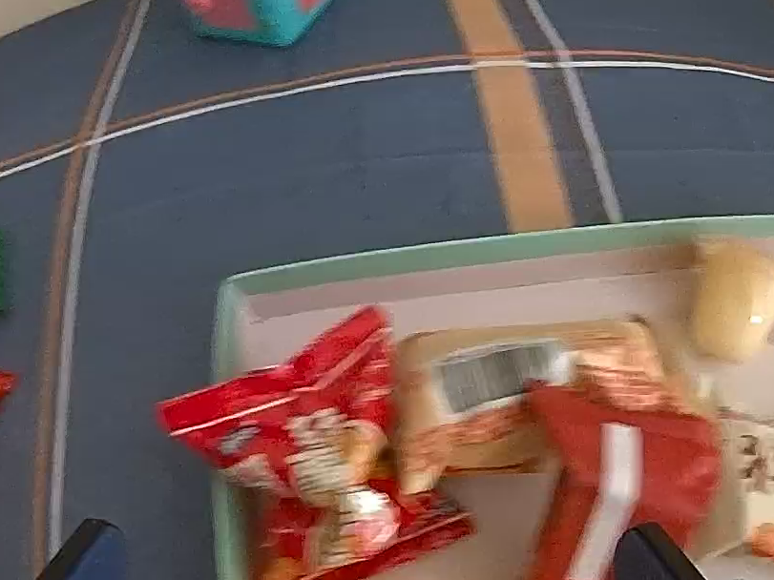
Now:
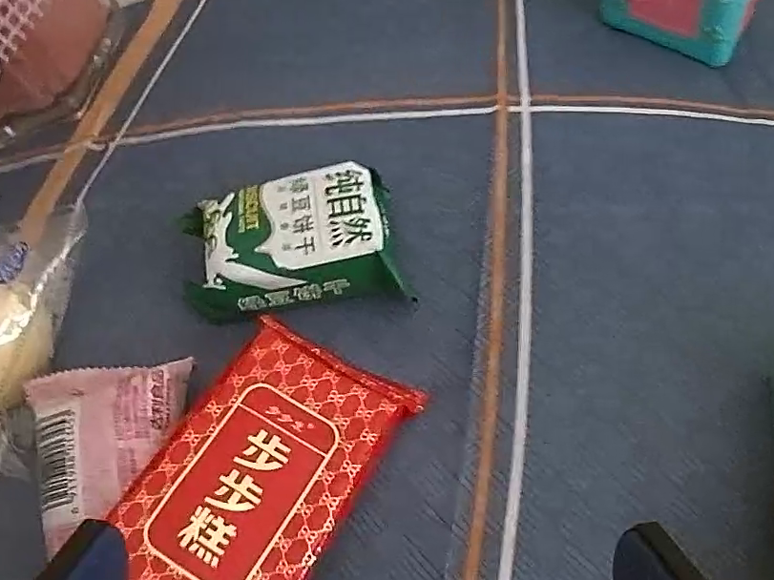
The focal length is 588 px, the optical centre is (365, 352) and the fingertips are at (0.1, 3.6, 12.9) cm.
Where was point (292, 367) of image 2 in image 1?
out of view
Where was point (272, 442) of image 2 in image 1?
out of view
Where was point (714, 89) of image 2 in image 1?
[271, 70]
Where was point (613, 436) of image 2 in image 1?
[124, 386]
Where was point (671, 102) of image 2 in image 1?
[219, 97]
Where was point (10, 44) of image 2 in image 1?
out of view
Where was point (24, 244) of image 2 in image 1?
out of view
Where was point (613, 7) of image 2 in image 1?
[196, 21]
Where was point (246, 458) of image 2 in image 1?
out of view
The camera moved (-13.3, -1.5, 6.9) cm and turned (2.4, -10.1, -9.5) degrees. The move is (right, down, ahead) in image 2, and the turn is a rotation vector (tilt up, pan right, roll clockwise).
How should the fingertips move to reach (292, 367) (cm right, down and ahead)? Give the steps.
In image 1: out of view, so can't triangulate
Estimated depth ≈ 17.7 cm
Right of the camera = (x - centre x) * depth / focal length = (292 - 365) * 17.7 / 588 = -2.2 cm
Down from the camera = (y - centre y) * depth / focal length = (367 - 352) * 17.7 / 588 = 0.5 cm
From the fingertips = (right, down, depth) - fingertips = (-2.2, 0.5, 17.7) - (0.1, 3.6, 12.9) = (-2.3, -3.1, 4.8) cm
If I closed now, would that point be between the fingertips? no
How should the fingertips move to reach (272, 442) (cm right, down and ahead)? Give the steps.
In image 1: out of view, so can't triangulate
Estimated depth ≈ 16.4 cm
Right of the camera = (x - centre x) * depth / focal length = (272 - 365) * 16.4 / 588 = -2.6 cm
Down from the camera = (y - centre y) * depth / focal length = (442 - 352) * 16.4 / 588 = 2.5 cm
From the fingertips = (right, down, depth) - fingertips = (-2.6, 2.5, 16.4) - (0.1, 3.6, 12.9) = (-2.7, -1.1, 3.5) cm
If I closed now, would that point be between the fingertips? no
